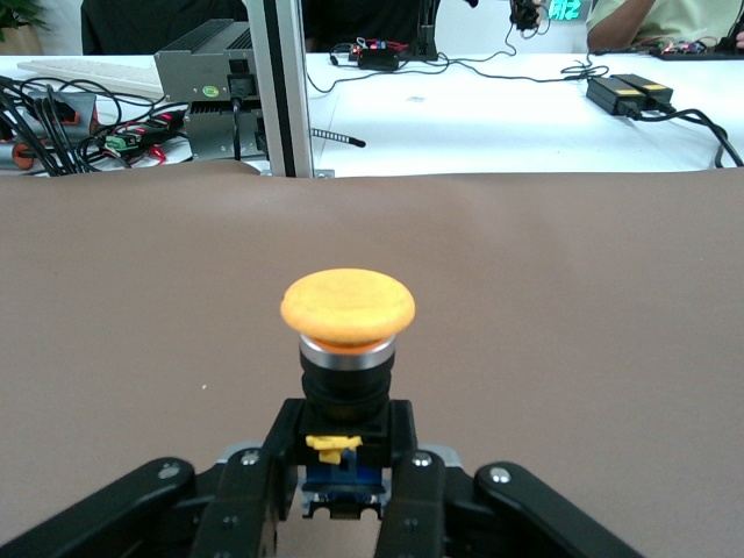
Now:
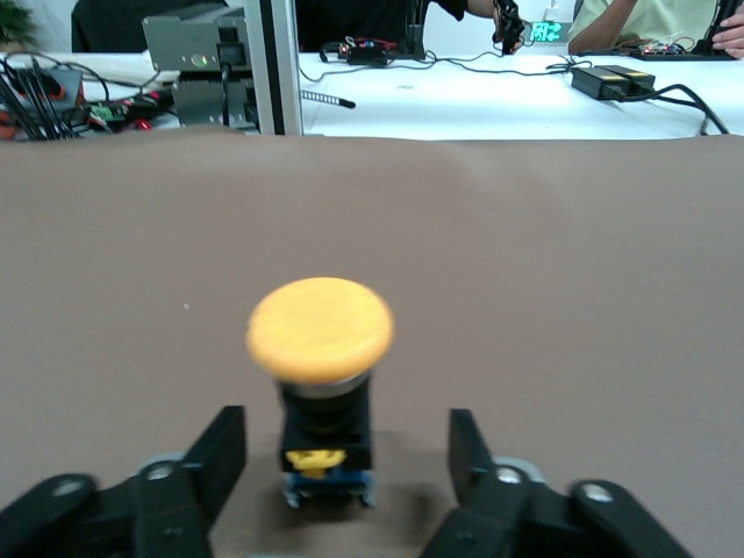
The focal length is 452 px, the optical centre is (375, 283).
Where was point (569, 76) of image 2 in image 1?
[584, 83]
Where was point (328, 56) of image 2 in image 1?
[338, 58]
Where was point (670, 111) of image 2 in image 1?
[686, 129]
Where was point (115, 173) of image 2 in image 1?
[131, 218]
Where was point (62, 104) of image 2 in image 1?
[76, 128]
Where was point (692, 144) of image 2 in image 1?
[704, 179]
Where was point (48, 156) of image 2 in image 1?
[66, 196]
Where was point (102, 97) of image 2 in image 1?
[115, 116]
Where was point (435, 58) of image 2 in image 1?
[447, 60]
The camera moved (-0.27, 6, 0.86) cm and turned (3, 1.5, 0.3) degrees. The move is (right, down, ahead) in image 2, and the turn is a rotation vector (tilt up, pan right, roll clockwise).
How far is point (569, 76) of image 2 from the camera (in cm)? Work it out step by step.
Match in image 1: (584, 83)
Lens distortion: small
With the camera's turn undone = (584, 83) rotated by (-3, -1.5, -0.3) degrees = (565, 112)
Parallax in y = 112 - 76 = 36 px
Pixels from centre = 112 - 283 = -171 px
Depth = (focal length × move down - pixels from centre × move ahead) / parallax = (452 × 6 - (-171) × 0.86) / 36 = (2712 - (-147.06)) / 36 = 2859.06 / 36 = 79.4 cm
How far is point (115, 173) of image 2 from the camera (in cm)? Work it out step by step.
Match in image 1: (131, 218)
Lens distortion: small
With the camera's turn undone = (131, 218) rotated by (-3, -1.5, -0.3) degrees = (117, 243)
Parallax in y = 243 - 173 = 70 px
Pixels from centre = 243 - 283 = -40 px
Depth = (focal length × move down - pixels from centre × move ahead) / parallax = (452 × 6 - (-40) × 0.86) / 70 = (2712 - (-34.4)) / 70 = 2746.4 / 70 = 39.2 cm
